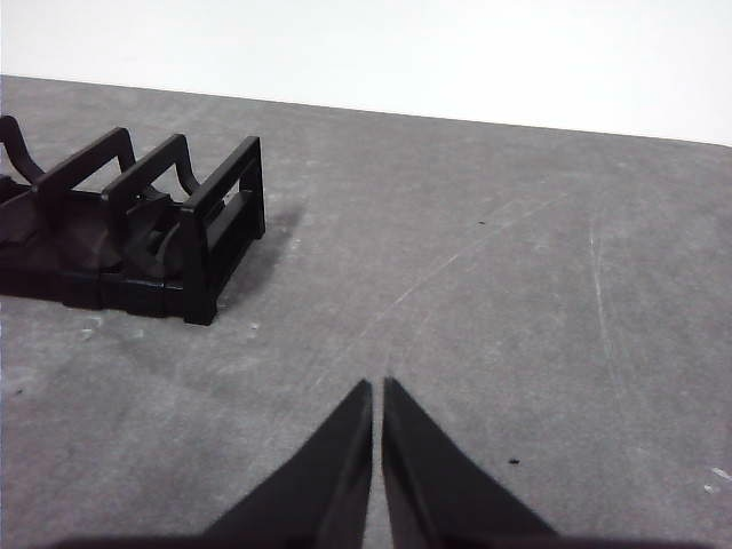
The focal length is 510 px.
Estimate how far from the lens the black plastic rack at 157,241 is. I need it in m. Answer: Approx. 0.369 m.
